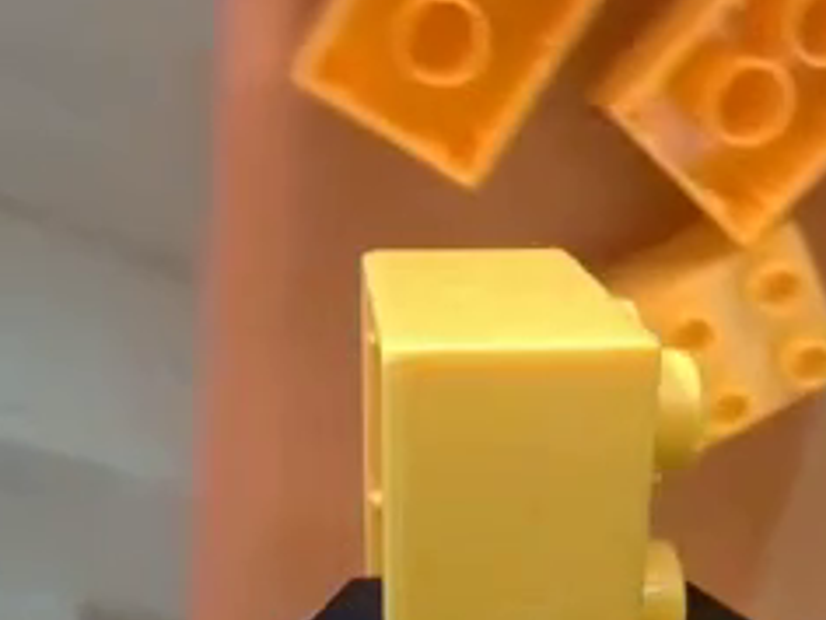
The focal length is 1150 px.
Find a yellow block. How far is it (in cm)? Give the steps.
Position in the image: (729, 299)
Endpoints: (690, 230), (779, 409)
Apparent span = √((779 − 690)² + (409 − 230)²) = 200 px
Physical span ≈ 3.5 cm
Distance = focal length × physical span ÷ apparent span = 1150 × 3.5 ÷ 200 = 20.1 cm
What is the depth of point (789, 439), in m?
0.227
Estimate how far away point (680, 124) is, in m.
0.177
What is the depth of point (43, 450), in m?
0.226
